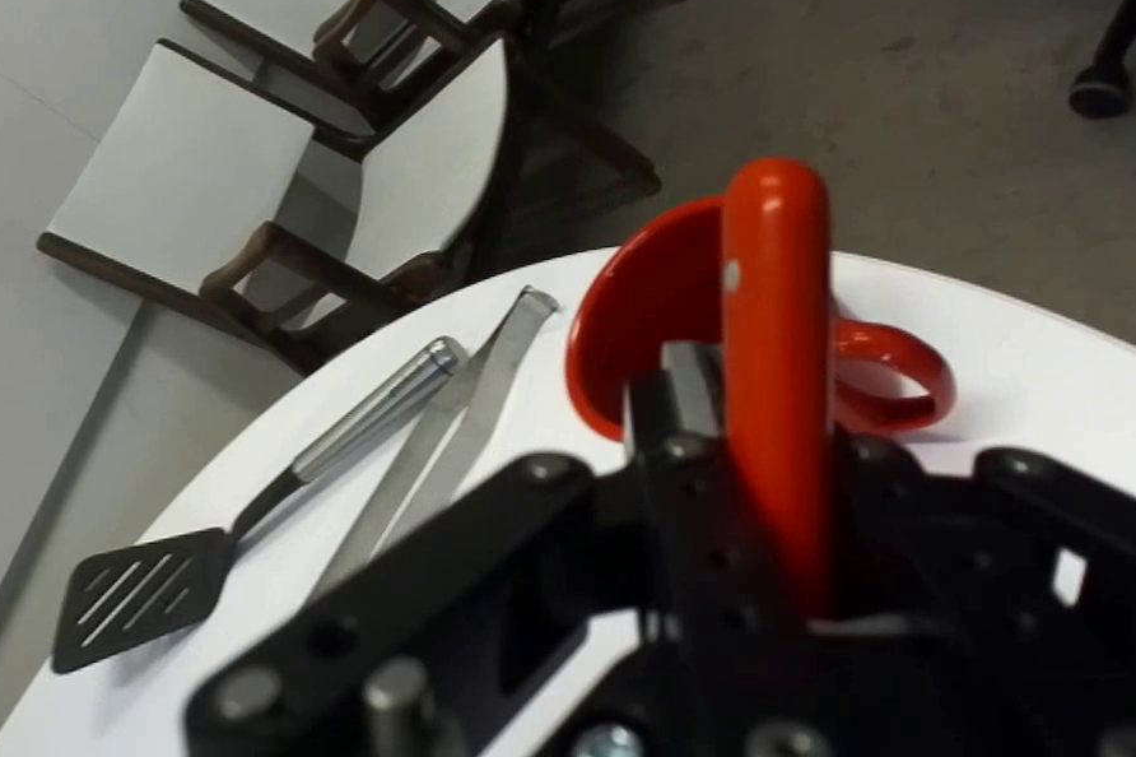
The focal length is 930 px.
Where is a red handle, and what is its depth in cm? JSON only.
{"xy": [773, 213], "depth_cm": 11.6}
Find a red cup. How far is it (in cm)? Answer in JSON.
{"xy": [650, 306], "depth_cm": 34.1}
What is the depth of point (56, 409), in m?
1.489
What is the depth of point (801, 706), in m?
0.075
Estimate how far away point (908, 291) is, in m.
0.342
